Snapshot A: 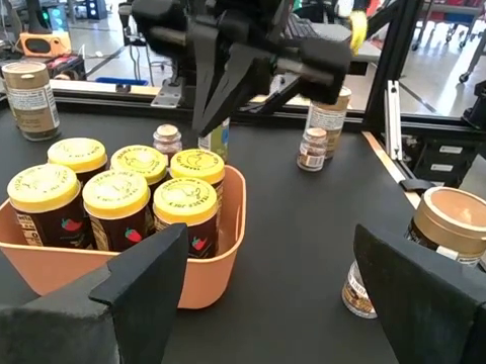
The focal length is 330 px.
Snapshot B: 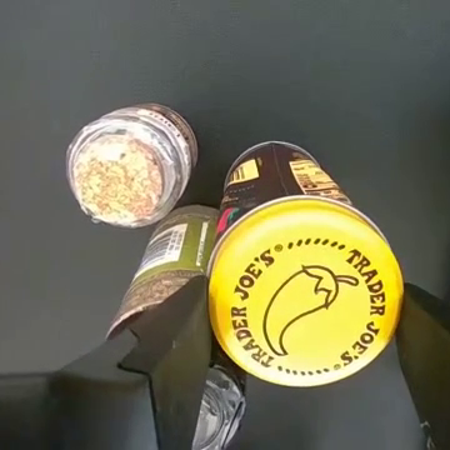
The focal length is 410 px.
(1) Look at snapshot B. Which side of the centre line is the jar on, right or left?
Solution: Left
